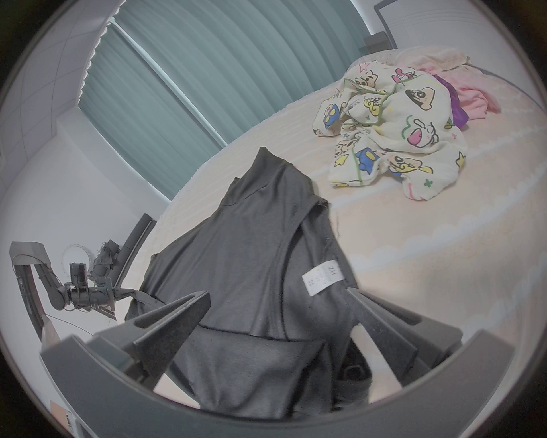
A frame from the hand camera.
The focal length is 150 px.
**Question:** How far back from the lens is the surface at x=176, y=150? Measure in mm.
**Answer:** About 1554 millimetres.

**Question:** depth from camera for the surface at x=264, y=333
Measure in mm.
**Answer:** 112 millimetres from the camera.

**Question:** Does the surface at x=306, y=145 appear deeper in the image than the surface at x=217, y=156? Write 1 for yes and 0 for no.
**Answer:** 0

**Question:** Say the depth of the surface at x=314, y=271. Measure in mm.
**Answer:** Around 119 millimetres.

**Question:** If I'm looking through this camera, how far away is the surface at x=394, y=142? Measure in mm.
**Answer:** 135 millimetres from the camera.

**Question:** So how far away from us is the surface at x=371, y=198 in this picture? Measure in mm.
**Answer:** Roughly 141 millimetres.

